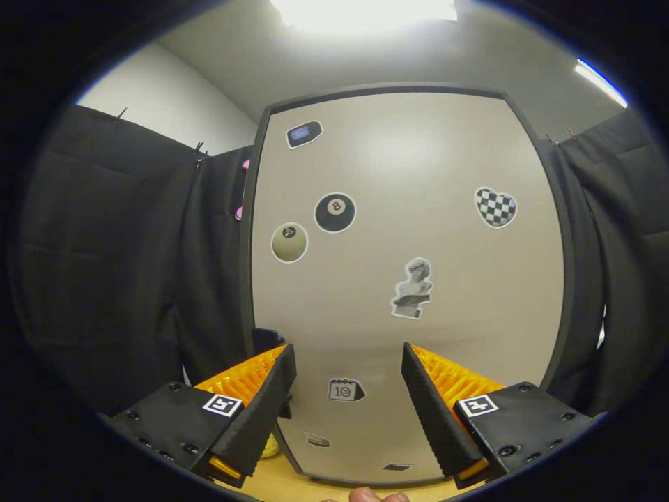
the point at (180, 139) distance from lens (inches)	60.0
the point at (260, 201) distance from lens (inches)	10.5
the point at (349, 225) distance from lens (inches)	9.0
